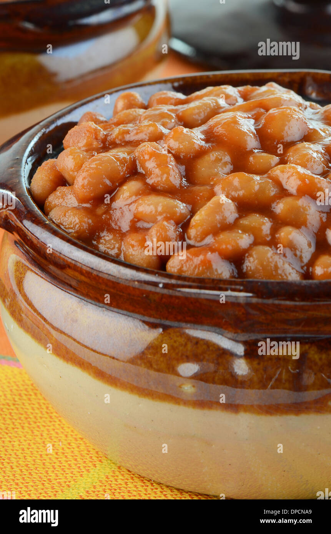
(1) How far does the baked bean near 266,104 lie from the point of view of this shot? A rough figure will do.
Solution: Approximately 8 inches
